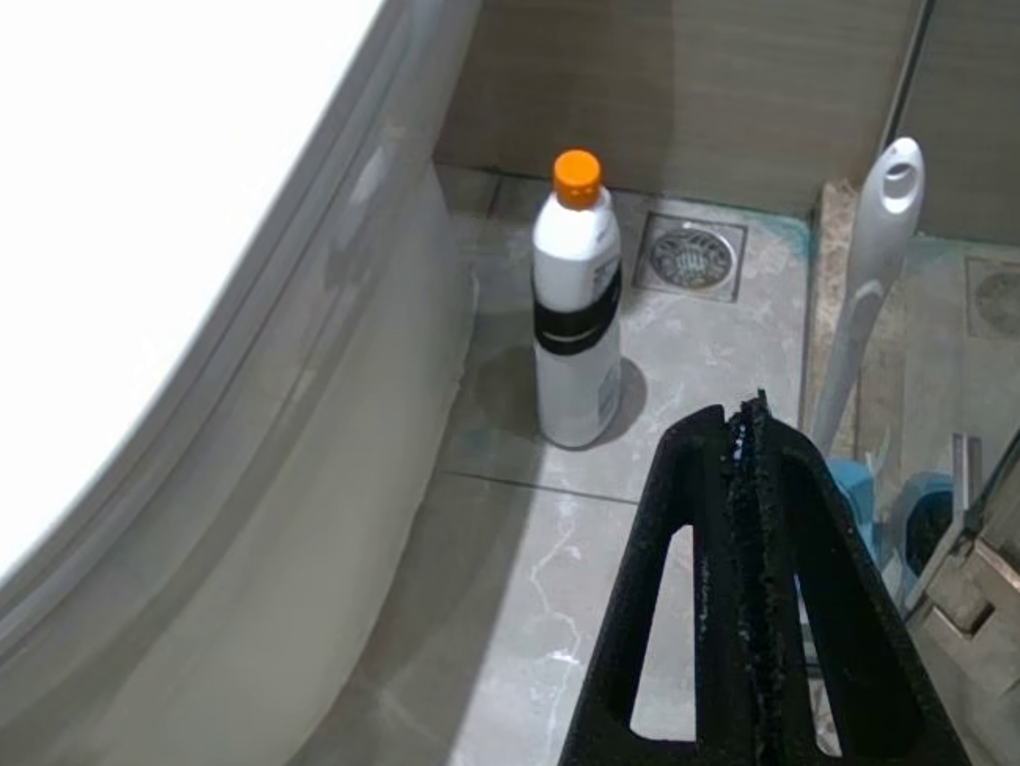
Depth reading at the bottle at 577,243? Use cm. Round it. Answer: 66 cm
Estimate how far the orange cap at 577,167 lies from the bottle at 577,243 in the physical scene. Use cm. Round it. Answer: 5 cm
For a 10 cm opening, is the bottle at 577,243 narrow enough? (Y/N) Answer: Y
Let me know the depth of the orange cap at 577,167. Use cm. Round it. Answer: 64 cm
